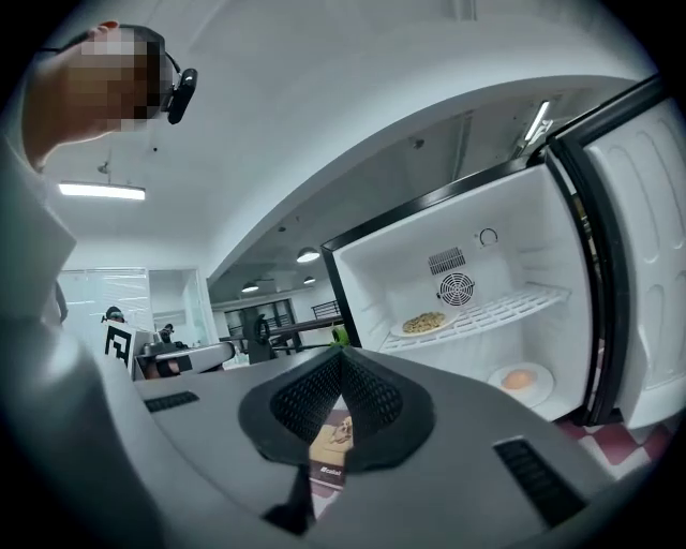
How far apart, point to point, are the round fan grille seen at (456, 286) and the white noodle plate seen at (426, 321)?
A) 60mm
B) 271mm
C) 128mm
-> C) 128mm
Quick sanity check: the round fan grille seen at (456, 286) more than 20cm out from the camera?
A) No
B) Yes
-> B) Yes
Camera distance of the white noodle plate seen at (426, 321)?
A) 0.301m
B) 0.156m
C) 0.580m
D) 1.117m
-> A) 0.301m
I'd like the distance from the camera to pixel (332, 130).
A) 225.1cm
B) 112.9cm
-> B) 112.9cm
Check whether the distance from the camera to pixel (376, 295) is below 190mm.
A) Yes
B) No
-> B) No
